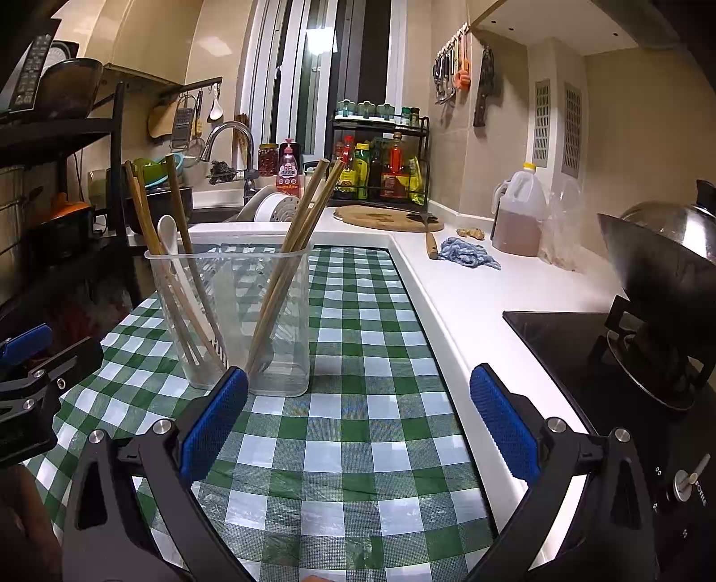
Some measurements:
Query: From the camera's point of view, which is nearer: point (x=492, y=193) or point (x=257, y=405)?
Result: Point (x=257, y=405).
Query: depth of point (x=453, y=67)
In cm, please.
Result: 65.9 centimetres.
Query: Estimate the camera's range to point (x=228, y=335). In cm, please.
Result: 23.1 centimetres.
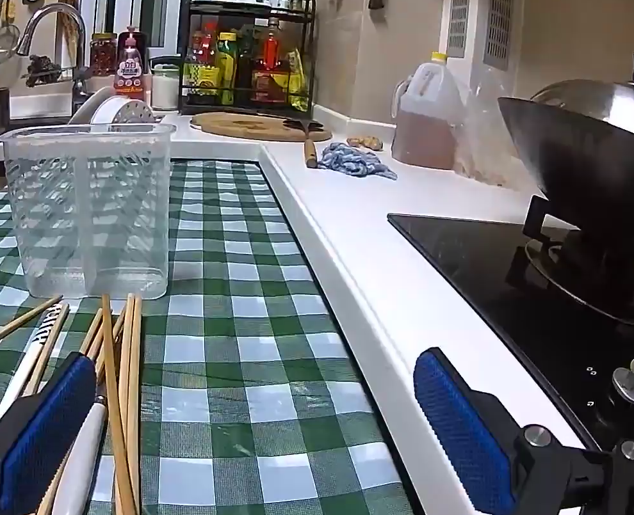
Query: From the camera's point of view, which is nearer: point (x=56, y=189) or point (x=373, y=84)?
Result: Point (x=56, y=189).
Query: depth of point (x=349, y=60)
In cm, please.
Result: 87.8 centimetres.
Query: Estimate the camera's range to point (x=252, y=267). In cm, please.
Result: 41.6 centimetres.
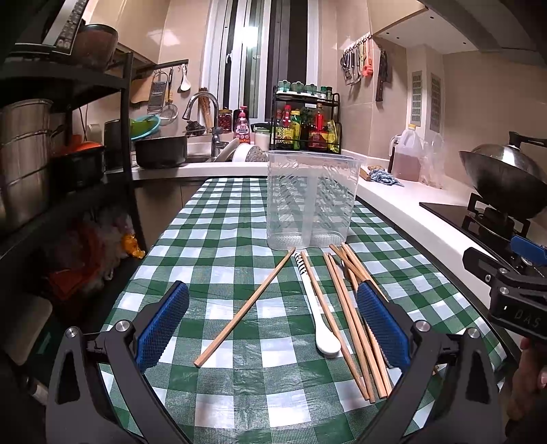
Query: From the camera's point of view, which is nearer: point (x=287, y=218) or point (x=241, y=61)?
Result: Point (x=287, y=218).
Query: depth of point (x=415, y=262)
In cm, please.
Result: 30.4 centimetres.
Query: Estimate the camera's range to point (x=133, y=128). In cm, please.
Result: 87.8 centimetres.
